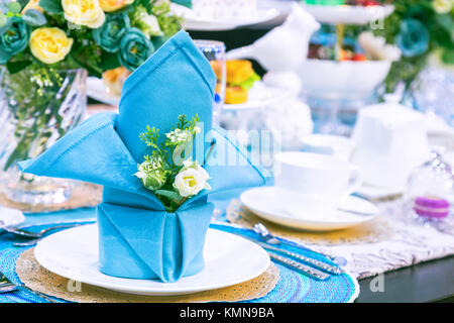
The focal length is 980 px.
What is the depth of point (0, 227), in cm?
102.2
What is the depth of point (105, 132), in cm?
86.6
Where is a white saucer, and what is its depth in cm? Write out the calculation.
Location: (214, 276)
Edge pixels: (34, 255), (266, 267)
Apparent span = √((266 - 34)² + (267 - 255)²) = 232 px
Actual span ≈ 21.5 cm
Depth = focal length · actual span / apparent span = 980 · 21.5 / 232 = 90.8 cm
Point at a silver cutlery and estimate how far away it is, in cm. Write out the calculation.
Location: (277, 242)
Edge pixels: (253, 229), (346, 263)
Apparent span = √((346 - 253)² + (263 - 229)²) = 99 px
Actual span ≈ 10.8 cm
Depth = focal length · actual span / apparent span = 980 · 10.8 / 99 = 106.9 cm
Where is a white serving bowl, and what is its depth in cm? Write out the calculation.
Location: (342, 78)
Edge pixels: (302, 80), (385, 76)
Apparent span = √((385 - 302)² + (80 - 76)²) = 83 px
Actual span ≈ 14.7 cm
Depth = focal length · actual span / apparent span = 980 · 14.7 / 83 = 173.6 cm
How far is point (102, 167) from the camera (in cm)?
85.8
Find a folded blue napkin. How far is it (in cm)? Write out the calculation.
Location: (124, 150)
Edge pixels: (132, 278), (177, 33)
Apparent span = √((177 - 132)² + (278 - 33)²) = 249 px
Actual span ≈ 22.1 cm
Depth = focal length · actual span / apparent span = 980 · 22.1 / 249 = 87.0 cm
